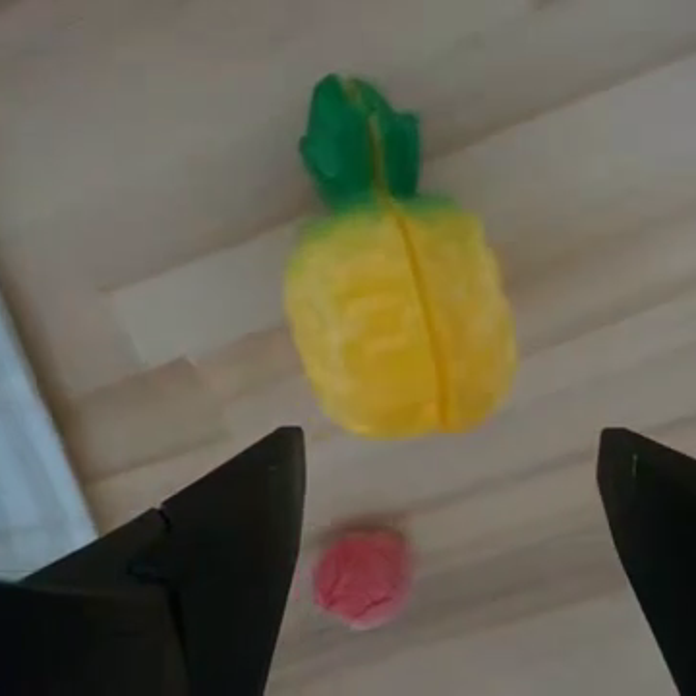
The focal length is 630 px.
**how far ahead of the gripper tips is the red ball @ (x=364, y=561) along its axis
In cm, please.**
approximately 5.1 centimetres

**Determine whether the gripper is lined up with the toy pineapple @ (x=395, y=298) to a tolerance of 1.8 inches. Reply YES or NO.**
YES

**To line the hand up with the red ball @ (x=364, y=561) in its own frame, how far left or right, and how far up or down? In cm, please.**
left by 2.0 centimetres and down by 6.1 centimetres

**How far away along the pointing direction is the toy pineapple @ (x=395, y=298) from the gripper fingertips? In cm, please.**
approximately 2.3 centimetres

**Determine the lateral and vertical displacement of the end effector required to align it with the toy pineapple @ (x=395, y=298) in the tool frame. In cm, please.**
left by 1.1 centimetres and up by 2.4 centimetres

